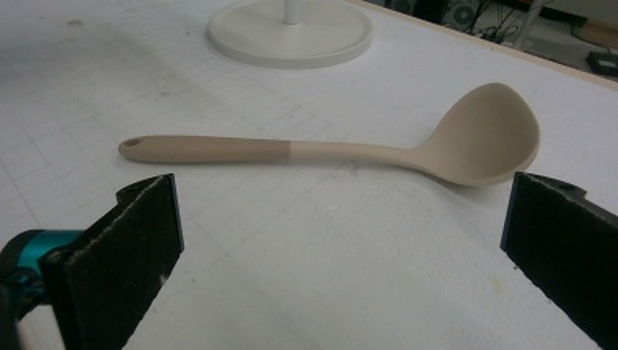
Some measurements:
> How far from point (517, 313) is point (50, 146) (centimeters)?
Roughly 34.1 centimeters
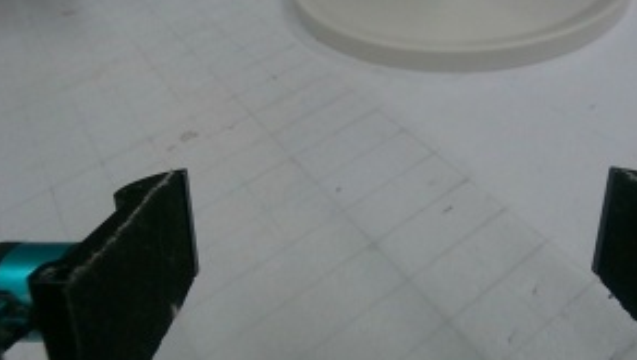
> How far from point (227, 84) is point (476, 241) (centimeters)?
Roughly 15.5 centimeters
